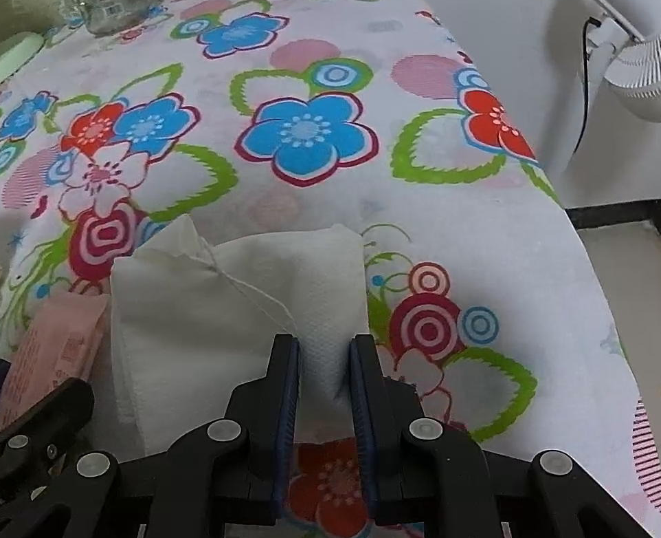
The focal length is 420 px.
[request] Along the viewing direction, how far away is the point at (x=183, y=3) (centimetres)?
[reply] Maybe 41.1 centimetres.
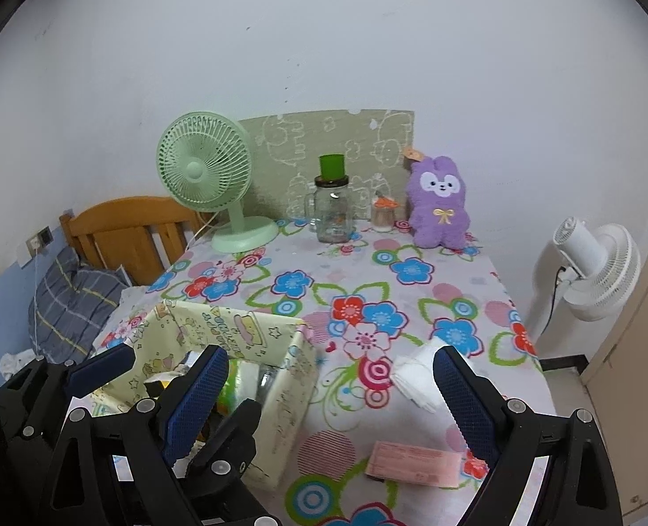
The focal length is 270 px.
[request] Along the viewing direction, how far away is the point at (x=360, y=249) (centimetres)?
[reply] Maybe 56.5 centimetres.
